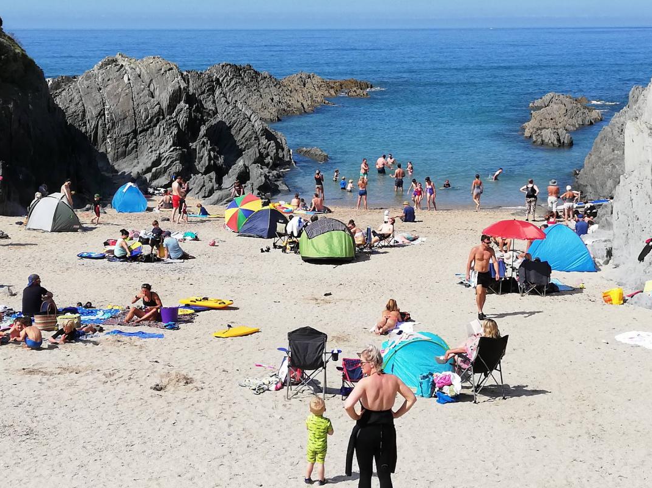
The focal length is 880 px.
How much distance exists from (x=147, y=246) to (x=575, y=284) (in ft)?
32.8

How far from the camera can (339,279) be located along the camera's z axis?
65.8 ft

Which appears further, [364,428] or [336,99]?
[336,99]

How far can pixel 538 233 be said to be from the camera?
17.9m

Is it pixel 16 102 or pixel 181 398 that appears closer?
pixel 181 398

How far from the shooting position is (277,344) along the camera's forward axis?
47.9 feet

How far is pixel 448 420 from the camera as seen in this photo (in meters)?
11.2

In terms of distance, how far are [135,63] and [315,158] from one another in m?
10.6

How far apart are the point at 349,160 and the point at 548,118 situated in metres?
18.1

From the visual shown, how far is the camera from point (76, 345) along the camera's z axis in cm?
1425

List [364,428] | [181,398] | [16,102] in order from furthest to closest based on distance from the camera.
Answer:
[16,102]
[181,398]
[364,428]

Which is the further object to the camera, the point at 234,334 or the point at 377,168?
the point at 377,168

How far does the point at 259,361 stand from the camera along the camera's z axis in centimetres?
1363

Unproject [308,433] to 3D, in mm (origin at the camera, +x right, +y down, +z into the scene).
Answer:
(-175, 1942, 9055)

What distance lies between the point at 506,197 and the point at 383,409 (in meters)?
29.0

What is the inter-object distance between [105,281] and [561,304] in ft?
31.5

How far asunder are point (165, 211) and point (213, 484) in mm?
20677

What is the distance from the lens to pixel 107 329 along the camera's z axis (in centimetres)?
1526

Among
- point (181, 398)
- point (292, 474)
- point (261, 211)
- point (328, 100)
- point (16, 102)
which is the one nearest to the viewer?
point (292, 474)

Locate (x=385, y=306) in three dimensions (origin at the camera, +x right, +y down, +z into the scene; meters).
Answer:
(1.14, 1.21, 17.06)

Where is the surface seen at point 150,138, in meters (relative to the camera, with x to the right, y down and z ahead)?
(-7.38, -4.44, 37.11)

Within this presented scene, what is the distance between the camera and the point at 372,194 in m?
37.2

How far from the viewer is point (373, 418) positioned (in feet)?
25.7
